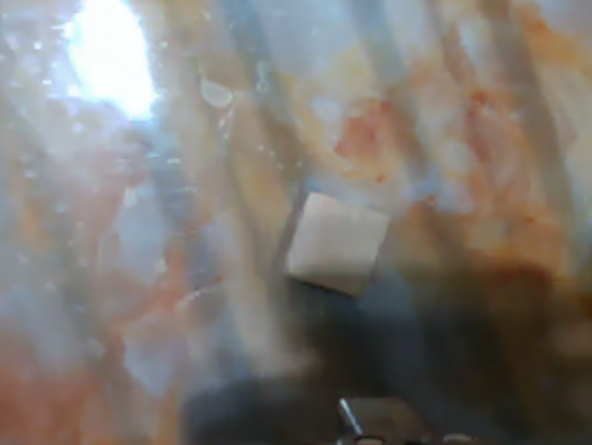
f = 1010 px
Find the distance between the spot at pixel (59, 403) and the camera.
37.0 centimetres
How far away does the spot at pixel (249, 204) sit from the point where this was shot?
37.4 centimetres
what is distance between the spot at pixel (573, 343) and the spot at pixel (90, 307)
18.1 centimetres
how far apart the spot at pixel (61, 417) and the spot at pixel (358, 372)
11.2 centimetres
